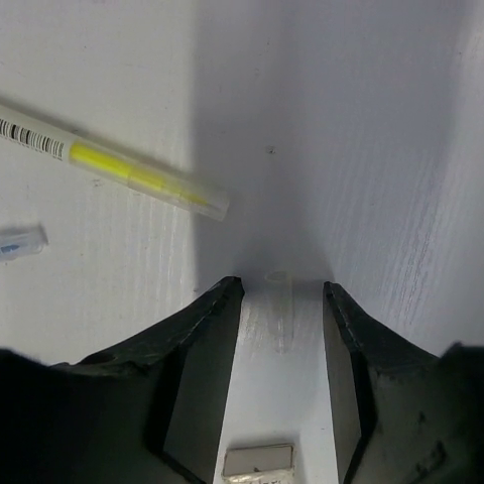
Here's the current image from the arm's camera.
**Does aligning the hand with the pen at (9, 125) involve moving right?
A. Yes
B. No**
B

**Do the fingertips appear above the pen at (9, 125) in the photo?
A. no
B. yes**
A

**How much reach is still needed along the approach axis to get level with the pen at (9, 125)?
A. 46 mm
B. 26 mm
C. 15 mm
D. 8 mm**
B

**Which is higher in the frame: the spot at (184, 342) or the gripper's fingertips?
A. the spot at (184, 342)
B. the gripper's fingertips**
B

